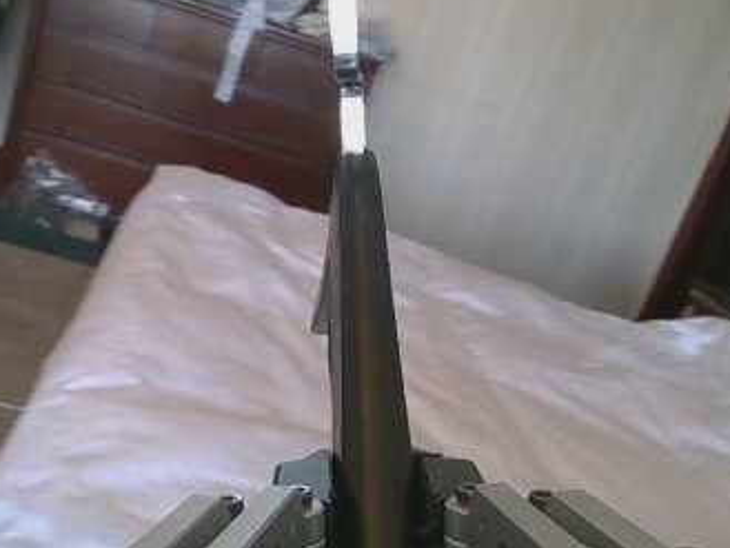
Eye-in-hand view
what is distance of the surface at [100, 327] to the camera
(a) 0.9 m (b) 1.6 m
a
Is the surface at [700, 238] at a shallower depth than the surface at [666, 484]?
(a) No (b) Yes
a
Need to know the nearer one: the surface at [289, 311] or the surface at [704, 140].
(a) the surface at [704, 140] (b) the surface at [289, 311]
b
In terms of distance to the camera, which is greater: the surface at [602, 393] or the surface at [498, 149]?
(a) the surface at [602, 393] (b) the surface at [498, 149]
b
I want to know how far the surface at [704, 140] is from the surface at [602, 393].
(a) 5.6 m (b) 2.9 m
b
